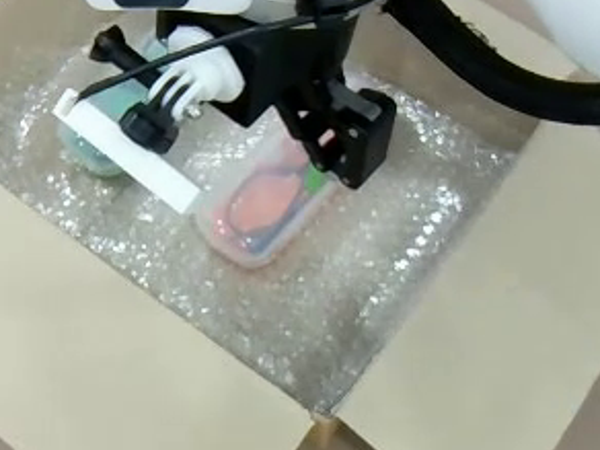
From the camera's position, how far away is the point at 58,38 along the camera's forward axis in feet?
1.83

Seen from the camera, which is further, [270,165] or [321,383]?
[270,165]

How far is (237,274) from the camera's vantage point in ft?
1.62

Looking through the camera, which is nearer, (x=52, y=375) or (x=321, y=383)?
(x=52, y=375)

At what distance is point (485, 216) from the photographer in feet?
1.32

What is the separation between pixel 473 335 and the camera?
38.9 centimetres

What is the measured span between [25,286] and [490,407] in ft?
0.90

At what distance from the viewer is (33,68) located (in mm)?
548

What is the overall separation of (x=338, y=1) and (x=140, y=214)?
273mm

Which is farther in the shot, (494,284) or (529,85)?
(494,284)

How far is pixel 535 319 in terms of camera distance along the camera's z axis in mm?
404

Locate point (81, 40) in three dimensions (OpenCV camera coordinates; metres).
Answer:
(-0.174, -0.153, 0.575)

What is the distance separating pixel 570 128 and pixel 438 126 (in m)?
0.12

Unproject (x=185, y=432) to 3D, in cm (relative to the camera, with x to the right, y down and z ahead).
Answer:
(-6.0, 10.9, 38.1)

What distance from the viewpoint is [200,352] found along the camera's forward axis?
1.257 ft

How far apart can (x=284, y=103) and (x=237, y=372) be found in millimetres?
141

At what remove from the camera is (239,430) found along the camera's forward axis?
1.221 feet

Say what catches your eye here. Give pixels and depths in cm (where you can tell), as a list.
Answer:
- pale pink case [257,208]: 51.2 cm
- mint case [93,159]
